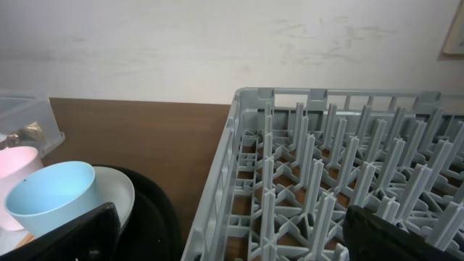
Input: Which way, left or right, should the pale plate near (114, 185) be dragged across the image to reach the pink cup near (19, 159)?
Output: Left.
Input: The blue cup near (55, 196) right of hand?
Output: No.
